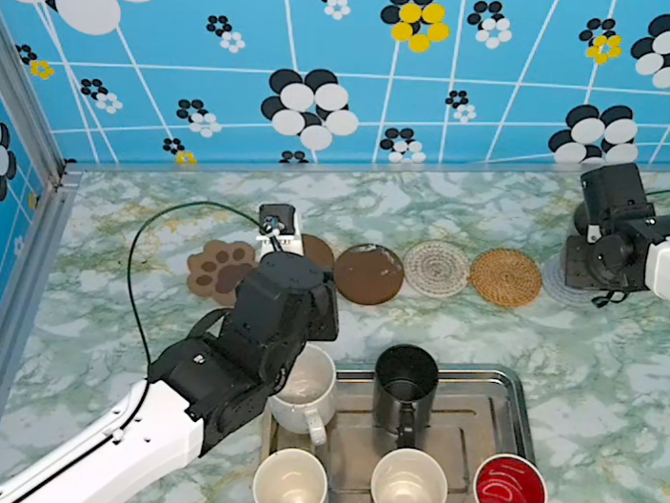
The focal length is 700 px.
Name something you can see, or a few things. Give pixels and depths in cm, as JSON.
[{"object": "white ceramic mug", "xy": [309, 392], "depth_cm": 94.9}, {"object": "tan rattan round coaster", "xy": [504, 277], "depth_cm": 108.0}, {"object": "rusty brown round coaster", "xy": [368, 272], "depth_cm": 108.9}, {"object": "multicolour woven round coaster", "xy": [434, 270], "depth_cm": 108.5}, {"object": "black metal mug", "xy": [406, 376], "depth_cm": 91.8}, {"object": "white mug blue handle", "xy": [290, 486], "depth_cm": 85.9}]
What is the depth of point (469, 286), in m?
1.07
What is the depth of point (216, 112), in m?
1.19
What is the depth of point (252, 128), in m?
1.21
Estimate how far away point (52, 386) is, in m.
0.97
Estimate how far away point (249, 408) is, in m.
0.58
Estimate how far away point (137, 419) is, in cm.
51.8
